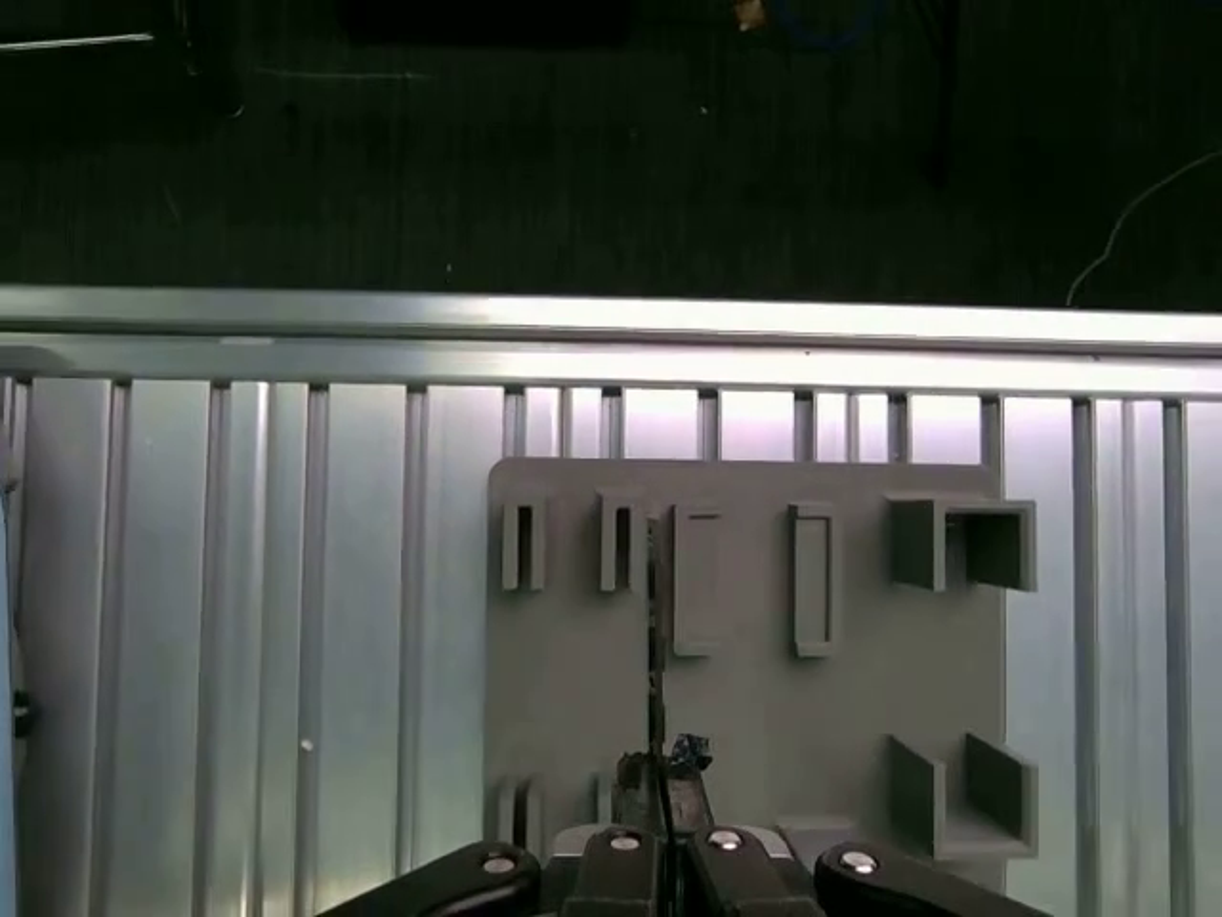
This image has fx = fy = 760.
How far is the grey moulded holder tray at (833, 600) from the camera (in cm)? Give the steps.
Actual size ≈ 20.8 cm
Opposite edges: (488, 658), (1004, 666)
Size in pixels = √((1004 − 488)² + (666 − 658)²) = 516 px
Distance from the camera = focal length × actual size ÷ size in pixels = 760 × 20.8 ÷ 516 = 30.6 cm
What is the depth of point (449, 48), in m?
1.135
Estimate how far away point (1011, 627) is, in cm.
31.2
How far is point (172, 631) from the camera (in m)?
0.299
